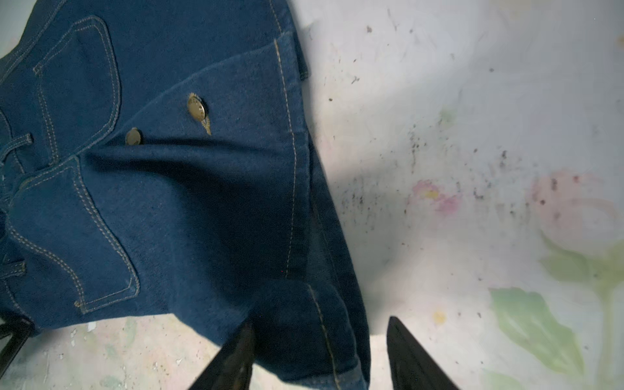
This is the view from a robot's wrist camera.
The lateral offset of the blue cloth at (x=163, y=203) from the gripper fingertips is 103mm to the left.
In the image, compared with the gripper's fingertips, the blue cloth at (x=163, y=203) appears higher.
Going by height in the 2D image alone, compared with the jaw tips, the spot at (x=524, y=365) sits lower.
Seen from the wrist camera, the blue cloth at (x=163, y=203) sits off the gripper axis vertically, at 20mm up.
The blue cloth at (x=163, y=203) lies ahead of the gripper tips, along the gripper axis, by 73mm.
